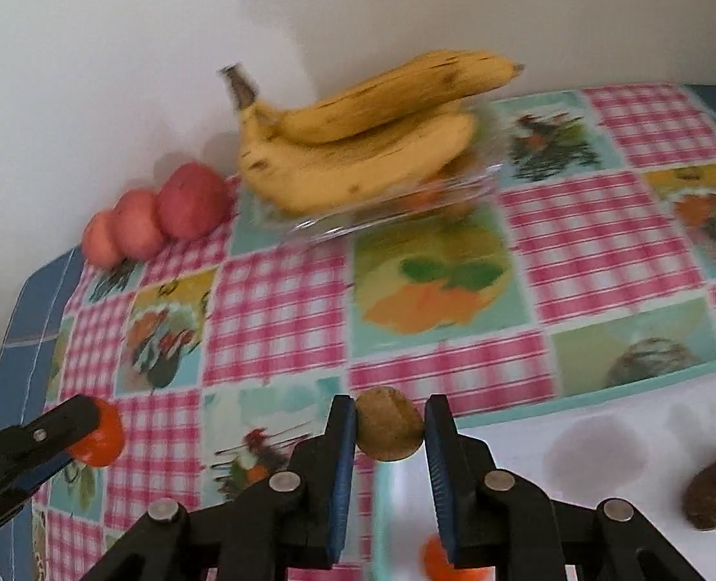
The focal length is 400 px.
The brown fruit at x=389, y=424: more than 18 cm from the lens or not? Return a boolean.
false
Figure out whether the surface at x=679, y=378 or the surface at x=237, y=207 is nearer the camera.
The surface at x=679, y=378 is the nearer one.
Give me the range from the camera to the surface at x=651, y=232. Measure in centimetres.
That's 21.6 cm.
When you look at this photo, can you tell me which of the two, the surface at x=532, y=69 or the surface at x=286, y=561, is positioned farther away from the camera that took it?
The surface at x=532, y=69 lies farther out.
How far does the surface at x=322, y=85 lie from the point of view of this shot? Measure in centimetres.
Its depth is about 34.7 cm.
